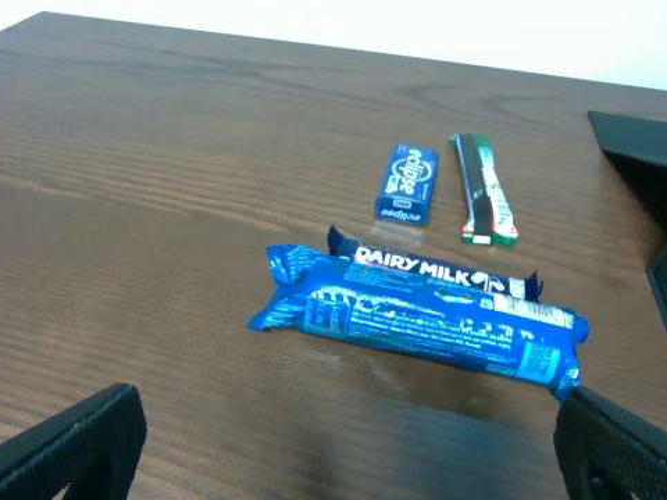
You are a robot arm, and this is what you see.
[INFO] closest to lens, the surface at (306, 420) or the surface at (72, 89): surface at (306, 420)
[INFO] depth of the surface at (245, 384) (inches): 9.8
[INFO] extra camera distance the surface at (635, 217) compared to the surface at (514, 436) (inches): 5.1
[INFO] the surface at (599, 154) camera range (inches): 16.8
[INFO] the surface at (202, 465) camera distance (inches): 8.6
